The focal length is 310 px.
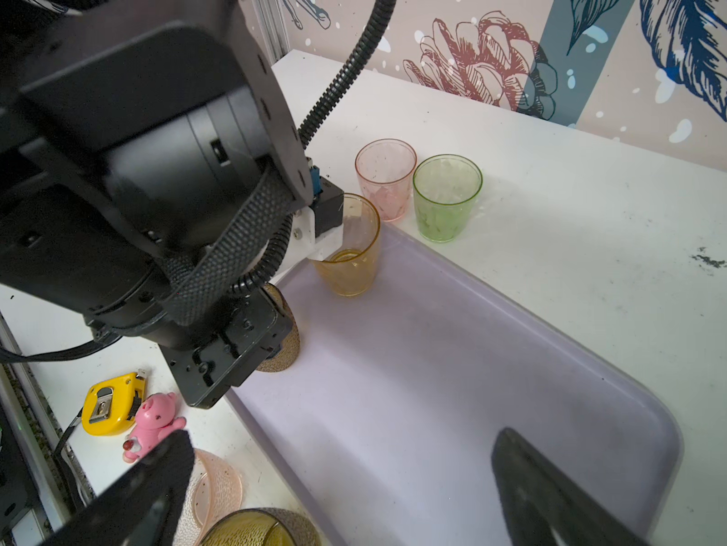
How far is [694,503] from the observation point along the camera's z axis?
0.855 ft

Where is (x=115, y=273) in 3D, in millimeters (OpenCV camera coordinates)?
(-98, 0, 114)

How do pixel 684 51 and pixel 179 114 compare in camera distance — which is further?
pixel 684 51

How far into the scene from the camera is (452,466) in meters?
0.281

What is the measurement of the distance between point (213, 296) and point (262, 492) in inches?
10.32

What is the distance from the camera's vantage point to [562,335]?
32.2 cm

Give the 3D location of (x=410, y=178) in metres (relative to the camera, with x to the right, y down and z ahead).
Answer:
(0.052, -0.103, 0.359)

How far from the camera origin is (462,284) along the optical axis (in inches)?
14.31

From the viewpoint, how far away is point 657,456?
0.274m

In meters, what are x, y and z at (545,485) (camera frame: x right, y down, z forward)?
(0.042, 0.046, 0.075)

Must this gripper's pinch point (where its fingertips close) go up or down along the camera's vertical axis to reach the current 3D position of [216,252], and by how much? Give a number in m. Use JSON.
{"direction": "up", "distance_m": 0.055}

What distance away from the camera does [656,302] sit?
33.9 cm

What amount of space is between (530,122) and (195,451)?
1.901ft

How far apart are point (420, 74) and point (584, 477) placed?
0.590 m

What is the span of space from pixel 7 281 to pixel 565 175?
52.9 centimetres

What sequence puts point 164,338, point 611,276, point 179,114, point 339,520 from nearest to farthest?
point 179,114
point 164,338
point 339,520
point 611,276

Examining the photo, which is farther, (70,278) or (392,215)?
(392,215)

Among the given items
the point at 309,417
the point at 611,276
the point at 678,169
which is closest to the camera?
the point at 309,417

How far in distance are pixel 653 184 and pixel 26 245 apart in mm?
576

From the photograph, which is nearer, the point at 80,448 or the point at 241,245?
the point at 241,245

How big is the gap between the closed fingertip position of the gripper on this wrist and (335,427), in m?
0.228

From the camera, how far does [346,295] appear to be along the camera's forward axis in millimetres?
362

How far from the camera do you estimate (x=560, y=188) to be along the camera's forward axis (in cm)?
42.2

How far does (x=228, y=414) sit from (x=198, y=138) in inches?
12.27

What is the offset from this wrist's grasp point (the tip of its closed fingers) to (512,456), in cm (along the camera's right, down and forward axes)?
(4.8, -0.2, -0.7)

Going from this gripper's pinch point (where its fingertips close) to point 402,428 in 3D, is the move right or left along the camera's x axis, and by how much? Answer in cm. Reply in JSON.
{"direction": "right", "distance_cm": 4.4}

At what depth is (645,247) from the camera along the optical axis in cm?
36.9
